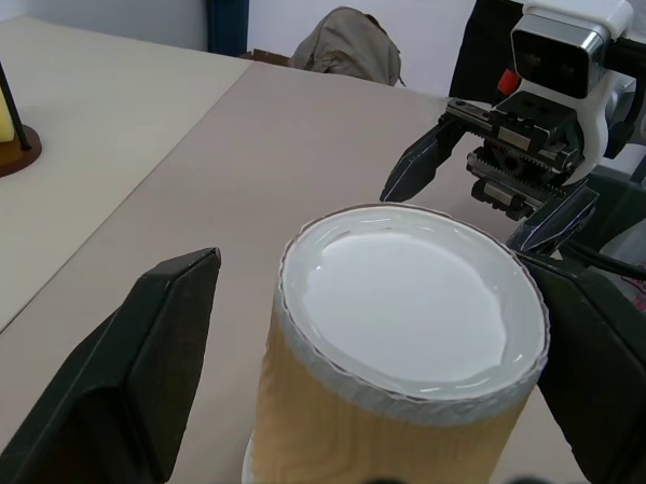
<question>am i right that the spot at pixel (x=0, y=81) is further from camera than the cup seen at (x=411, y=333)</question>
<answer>yes</answer>
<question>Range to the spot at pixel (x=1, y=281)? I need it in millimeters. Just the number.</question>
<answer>269</answer>
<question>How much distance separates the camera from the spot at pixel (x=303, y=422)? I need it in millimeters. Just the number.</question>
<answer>77</answer>
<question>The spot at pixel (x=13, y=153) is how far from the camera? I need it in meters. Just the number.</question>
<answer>0.367</answer>
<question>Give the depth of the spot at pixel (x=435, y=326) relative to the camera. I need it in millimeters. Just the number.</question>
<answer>80</answer>
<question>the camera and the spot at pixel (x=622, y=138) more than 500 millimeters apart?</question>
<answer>no</answer>
